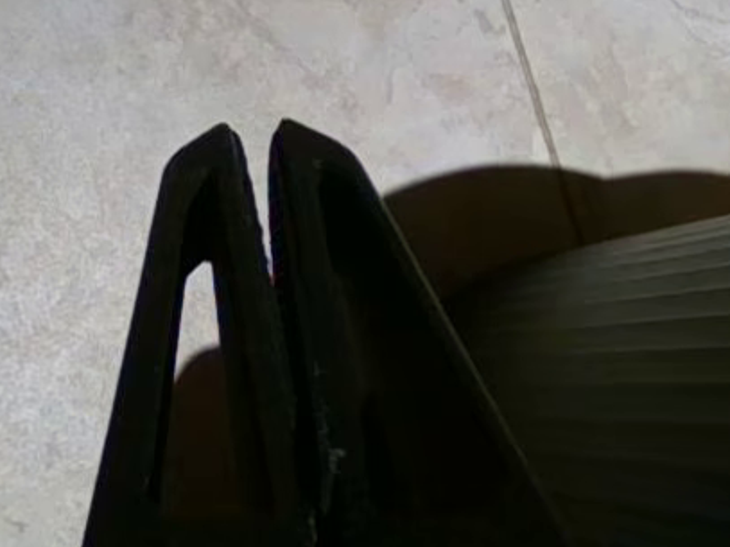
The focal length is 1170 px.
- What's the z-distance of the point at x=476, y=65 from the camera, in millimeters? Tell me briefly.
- Maybe 437 mm.
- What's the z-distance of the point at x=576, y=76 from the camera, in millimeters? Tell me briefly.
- Maybe 457 mm.
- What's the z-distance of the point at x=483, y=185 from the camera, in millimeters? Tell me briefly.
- Maybe 435 mm.
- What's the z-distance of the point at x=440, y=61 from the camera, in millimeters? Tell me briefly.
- Maybe 430 mm.
